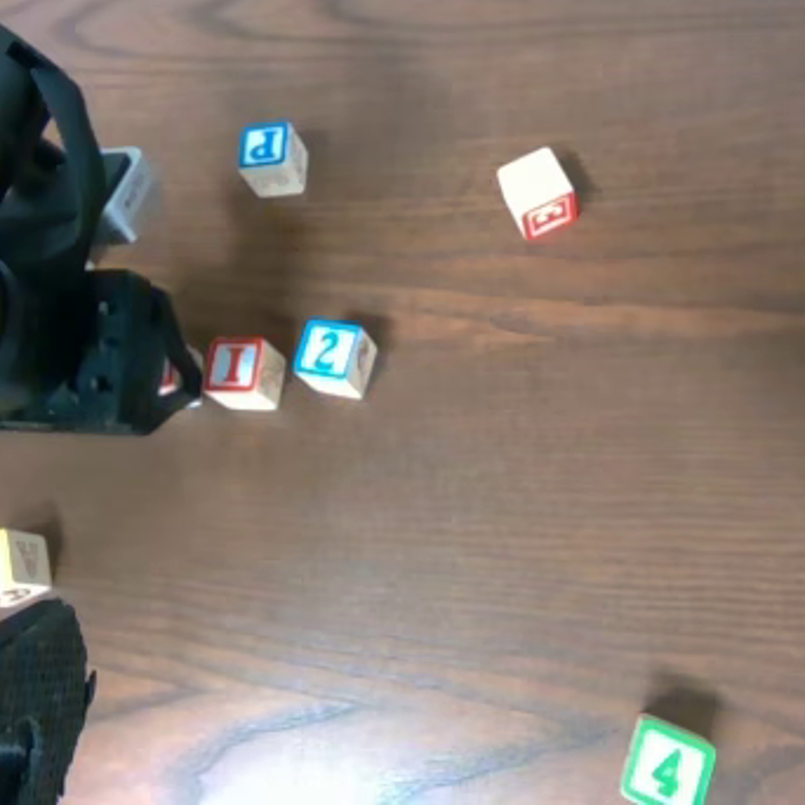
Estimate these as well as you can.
Input: Is the width of the cube seen at [335, 356] smaller than 2.5 inches? (yes/no)
Output: Yes.
Input: The spot occupied by the cube seen at [335, 356] is where the block seen at [5, 559] needs to end up; what move in the camera's left/right, up/down and forward/back directions gets it there? In inches, please.
Output: 6.5 inches right; 4.0 inches up; 0.0 inches back.
